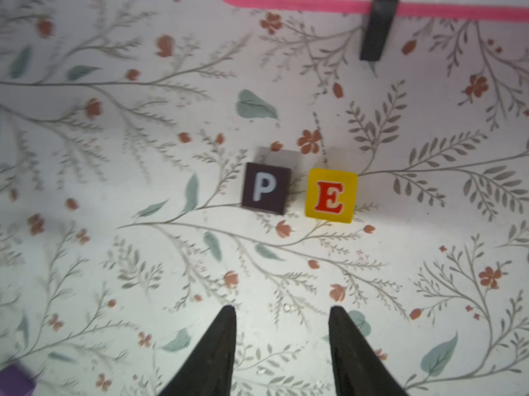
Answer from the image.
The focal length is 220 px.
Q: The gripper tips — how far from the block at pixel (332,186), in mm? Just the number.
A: 74
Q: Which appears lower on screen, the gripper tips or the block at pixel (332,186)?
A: the gripper tips
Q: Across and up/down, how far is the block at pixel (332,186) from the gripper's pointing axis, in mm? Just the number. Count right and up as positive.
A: (29, 32)
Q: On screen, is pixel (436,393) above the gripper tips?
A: no
